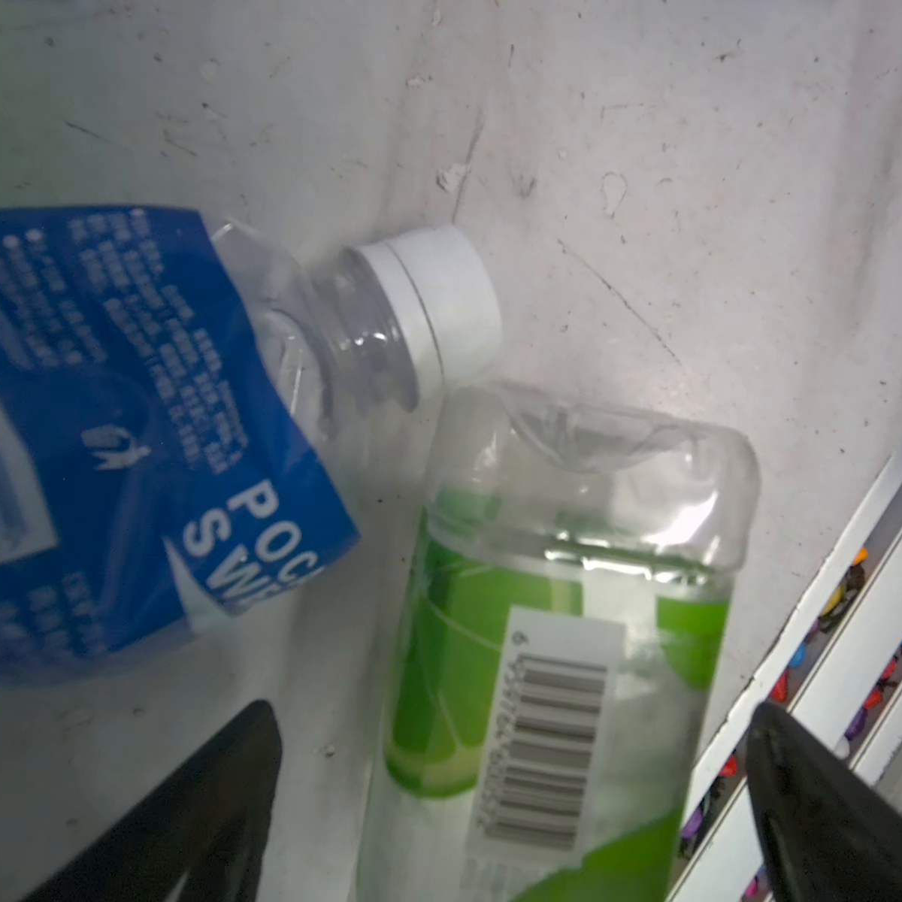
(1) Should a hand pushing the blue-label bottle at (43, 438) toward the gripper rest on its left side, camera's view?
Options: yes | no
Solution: yes
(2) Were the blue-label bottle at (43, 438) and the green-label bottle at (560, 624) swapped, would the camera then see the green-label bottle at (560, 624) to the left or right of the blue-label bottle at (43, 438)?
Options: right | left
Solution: left
